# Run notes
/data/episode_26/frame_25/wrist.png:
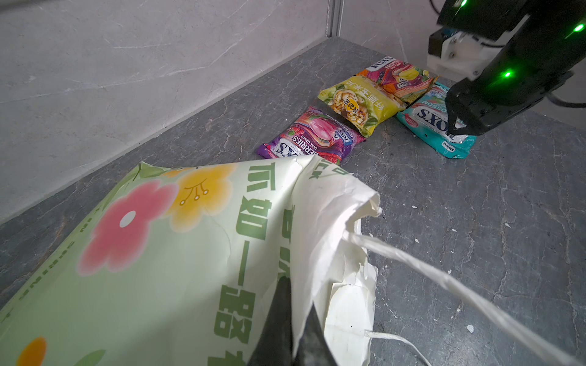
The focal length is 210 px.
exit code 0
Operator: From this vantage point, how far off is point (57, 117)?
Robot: 12.8 inches
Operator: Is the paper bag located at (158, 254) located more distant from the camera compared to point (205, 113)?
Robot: No
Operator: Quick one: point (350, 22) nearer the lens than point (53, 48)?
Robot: No
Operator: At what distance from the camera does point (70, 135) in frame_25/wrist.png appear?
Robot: 13.6 inches
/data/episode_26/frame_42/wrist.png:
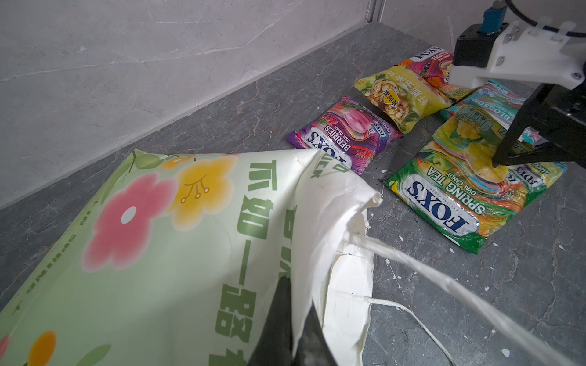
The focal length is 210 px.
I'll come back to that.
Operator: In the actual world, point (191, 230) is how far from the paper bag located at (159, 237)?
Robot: 0.8 inches
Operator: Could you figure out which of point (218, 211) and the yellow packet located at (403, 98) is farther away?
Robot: The yellow packet located at (403, 98)
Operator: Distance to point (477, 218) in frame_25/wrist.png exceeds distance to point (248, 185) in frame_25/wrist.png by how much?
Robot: 6.5 inches
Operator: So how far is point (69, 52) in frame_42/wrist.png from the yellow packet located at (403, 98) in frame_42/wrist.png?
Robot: 20.6 inches
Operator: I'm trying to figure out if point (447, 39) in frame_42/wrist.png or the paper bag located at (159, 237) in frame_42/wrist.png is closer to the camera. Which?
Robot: The paper bag located at (159, 237) in frame_42/wrist.png
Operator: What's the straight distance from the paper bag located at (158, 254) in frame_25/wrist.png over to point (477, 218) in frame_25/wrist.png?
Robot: 15.7 inches
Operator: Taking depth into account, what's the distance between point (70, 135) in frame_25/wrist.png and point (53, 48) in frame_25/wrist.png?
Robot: 4.9 inches
